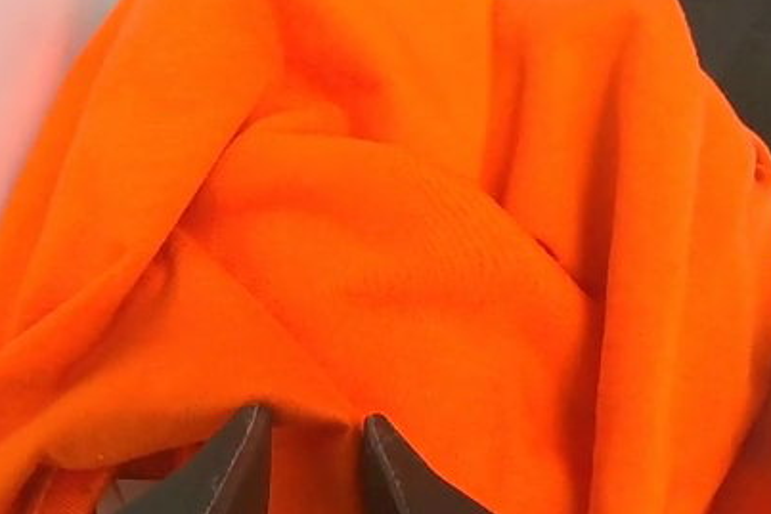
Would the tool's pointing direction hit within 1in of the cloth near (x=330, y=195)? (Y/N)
Y
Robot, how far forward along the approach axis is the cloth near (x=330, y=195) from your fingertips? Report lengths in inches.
2.1in
